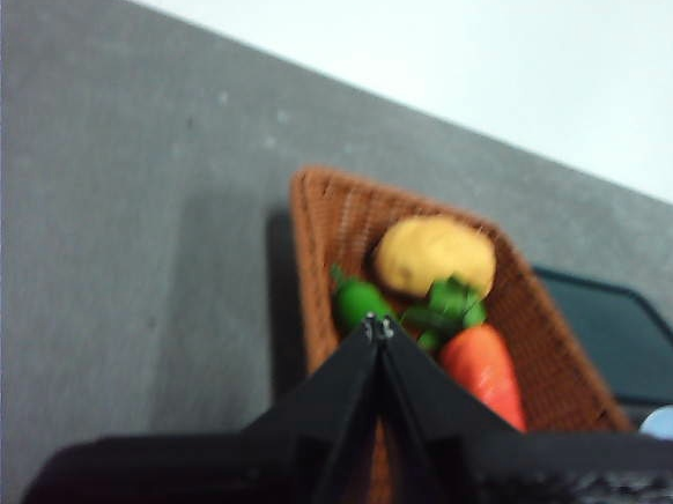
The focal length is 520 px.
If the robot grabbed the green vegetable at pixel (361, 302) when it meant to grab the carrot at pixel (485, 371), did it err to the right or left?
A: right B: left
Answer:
B: left
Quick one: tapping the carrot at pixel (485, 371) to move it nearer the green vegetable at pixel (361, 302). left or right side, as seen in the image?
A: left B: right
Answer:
B: right
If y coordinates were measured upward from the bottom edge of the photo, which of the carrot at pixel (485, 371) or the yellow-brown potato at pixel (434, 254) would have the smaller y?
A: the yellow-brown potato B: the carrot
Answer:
B: the carrot
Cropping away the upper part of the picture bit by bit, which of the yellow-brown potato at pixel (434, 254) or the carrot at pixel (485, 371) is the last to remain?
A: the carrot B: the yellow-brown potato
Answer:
A: the carrot
